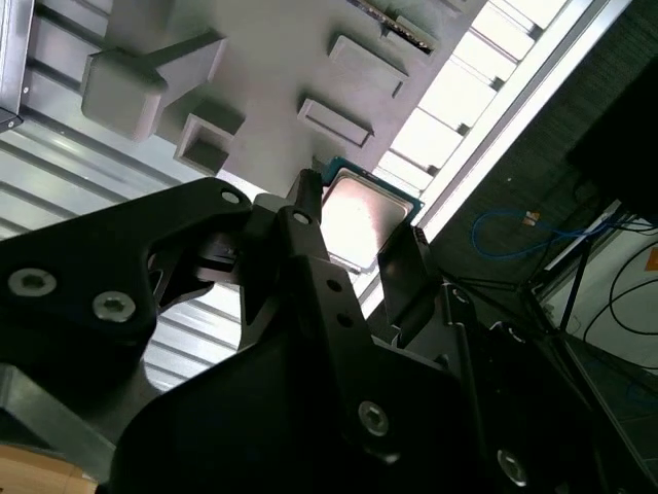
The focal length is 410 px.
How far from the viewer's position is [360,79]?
29.5 centimetres

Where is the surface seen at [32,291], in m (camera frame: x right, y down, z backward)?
(-0.045, 0.007, -0.061)

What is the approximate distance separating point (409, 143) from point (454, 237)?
1.109 m

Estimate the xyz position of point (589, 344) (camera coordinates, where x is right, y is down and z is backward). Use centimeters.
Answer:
(93.3, 35.6, -143.7)

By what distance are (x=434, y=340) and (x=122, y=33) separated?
302 mm

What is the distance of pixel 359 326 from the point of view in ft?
0.263

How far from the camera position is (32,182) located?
35.4 centimetres

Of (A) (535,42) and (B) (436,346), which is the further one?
(A) (535,42)

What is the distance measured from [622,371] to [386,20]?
1785 mm

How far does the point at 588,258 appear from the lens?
1231 millimetres

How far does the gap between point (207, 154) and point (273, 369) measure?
26.9 centimetres

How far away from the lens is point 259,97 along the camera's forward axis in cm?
30.4

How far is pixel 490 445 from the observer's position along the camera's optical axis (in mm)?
68

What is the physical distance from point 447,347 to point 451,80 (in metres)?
0.258

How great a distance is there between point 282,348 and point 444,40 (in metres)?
0.275

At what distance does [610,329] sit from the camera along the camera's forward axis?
1.396 metres

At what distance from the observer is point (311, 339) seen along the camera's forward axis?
0.250ft

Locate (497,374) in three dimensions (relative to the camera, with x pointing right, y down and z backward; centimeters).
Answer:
(3.7, 2.8, -8.9)

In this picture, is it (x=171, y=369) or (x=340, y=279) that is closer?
(x=340, y=279)

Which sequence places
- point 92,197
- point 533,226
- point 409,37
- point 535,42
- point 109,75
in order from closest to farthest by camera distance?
point 109,75
point 409,37
point 535,42
point 92,197
point 533,226

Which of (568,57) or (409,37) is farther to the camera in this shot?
(568,57)

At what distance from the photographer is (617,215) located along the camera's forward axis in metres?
1.021

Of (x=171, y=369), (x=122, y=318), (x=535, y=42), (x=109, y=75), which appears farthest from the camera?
(x=171, y=369)
